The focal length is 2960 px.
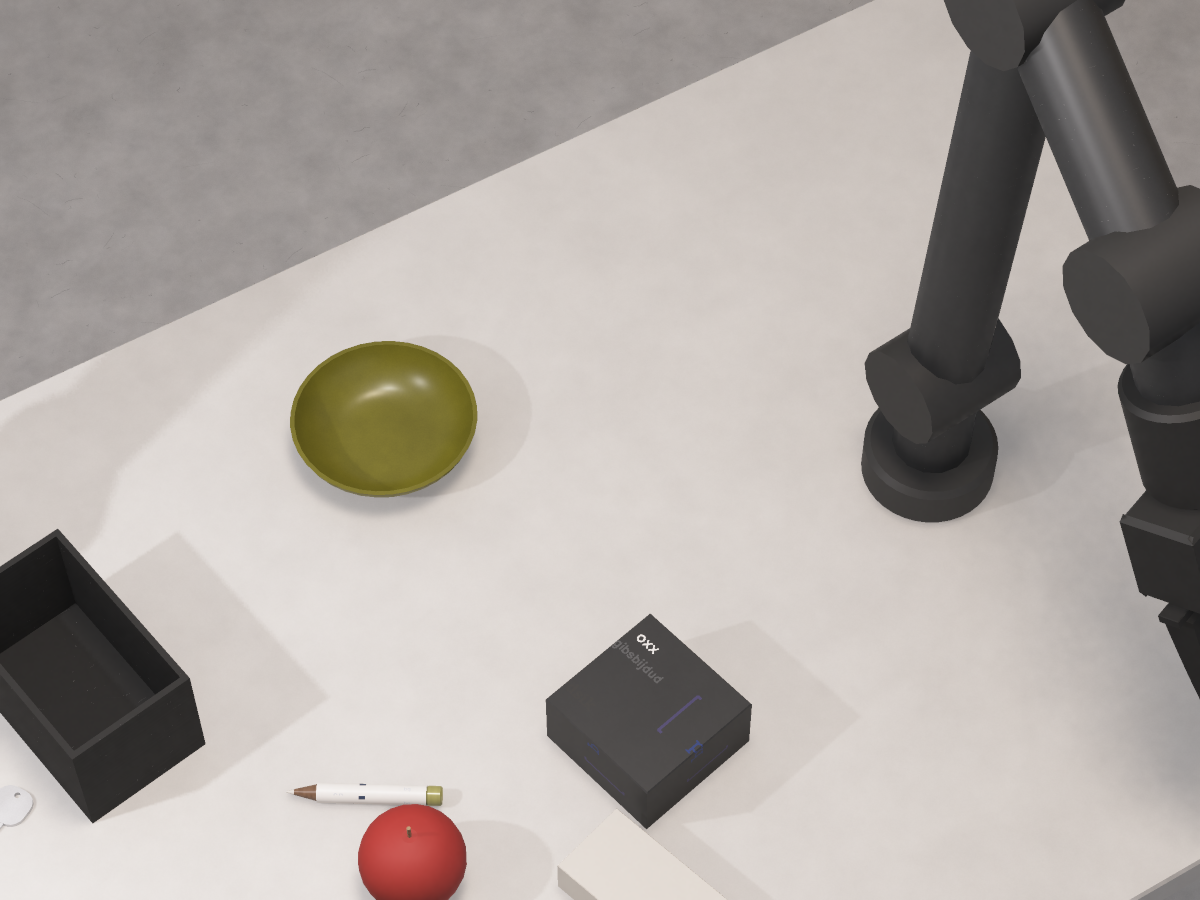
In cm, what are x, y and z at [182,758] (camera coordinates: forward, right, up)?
(186.3, -26.3, -19.4)

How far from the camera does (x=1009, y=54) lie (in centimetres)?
155.3

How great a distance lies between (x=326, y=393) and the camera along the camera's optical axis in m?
2.004

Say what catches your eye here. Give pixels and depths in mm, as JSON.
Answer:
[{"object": "box", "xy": [648, 720], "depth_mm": 1824}, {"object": "bin", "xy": [88, 680], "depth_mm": 1894}]

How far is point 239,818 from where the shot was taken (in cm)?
184.2

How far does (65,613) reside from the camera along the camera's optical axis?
192.2 centimetres

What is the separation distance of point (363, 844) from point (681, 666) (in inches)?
8.98

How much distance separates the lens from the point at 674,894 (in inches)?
70.06

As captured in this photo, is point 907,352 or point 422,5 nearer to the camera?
point 907,352

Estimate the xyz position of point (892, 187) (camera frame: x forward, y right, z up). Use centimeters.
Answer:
(212.2, 21.0, 18.8)

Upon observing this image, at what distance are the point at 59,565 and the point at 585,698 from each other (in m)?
0.349

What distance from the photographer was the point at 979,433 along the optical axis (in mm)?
1960

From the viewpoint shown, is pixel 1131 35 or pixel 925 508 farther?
pixel 1131 35

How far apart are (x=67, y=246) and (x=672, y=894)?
1.575 meters

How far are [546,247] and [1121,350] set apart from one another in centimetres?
63.5

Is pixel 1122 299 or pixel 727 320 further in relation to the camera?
pixel 727 320

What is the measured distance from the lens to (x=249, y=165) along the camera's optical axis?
126.35 inches

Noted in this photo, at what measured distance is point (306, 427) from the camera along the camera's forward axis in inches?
78.17
